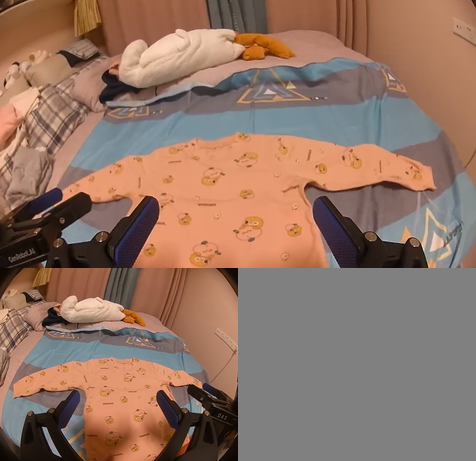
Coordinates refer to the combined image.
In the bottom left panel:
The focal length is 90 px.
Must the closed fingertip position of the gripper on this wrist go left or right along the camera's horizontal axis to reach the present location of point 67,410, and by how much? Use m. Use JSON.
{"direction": "left", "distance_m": 0.053}

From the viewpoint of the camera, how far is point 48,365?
0.322 meters

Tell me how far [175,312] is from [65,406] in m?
1.890

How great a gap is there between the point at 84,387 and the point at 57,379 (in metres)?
0.117

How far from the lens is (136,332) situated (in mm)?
662

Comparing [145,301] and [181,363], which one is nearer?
[181,363]

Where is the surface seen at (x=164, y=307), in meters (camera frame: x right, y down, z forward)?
(0.784, -1.006, 1.225)

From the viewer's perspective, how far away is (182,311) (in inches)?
44.80

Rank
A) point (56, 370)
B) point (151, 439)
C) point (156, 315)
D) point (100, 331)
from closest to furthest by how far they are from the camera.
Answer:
1. point (151, 439)
2. point (56, 370)
3. point (100, 331)
4. point (156, 315)

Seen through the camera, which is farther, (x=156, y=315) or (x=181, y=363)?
(x=156, y=315)

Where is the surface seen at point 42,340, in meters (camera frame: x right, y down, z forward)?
(-0.488, -0.155, 0.414)

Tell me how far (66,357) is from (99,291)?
3.900 ft

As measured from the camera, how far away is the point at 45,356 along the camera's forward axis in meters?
0.349

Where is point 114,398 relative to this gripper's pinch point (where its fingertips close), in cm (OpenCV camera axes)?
(-1.5, 7.6, 15.7)

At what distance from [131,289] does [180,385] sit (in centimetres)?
140.0

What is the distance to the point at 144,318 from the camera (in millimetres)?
1066

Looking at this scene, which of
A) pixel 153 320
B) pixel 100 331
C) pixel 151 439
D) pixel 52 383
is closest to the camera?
pixel 151 439

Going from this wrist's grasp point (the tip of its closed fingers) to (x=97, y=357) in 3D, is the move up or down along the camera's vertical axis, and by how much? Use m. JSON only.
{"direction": "up", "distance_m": 0.069}

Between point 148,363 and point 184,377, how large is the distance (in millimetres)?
249

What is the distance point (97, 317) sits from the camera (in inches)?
22.81

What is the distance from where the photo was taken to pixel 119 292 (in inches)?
39.74

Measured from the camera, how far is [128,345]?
0.574m

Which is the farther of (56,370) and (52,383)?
(56,370)

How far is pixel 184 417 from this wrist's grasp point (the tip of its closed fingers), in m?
0.096

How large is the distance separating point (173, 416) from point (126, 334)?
66.2 cm

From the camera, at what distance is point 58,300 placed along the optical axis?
0.920 meters

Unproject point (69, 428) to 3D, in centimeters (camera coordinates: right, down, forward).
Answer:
(-13.8, 17.6, 18.0)
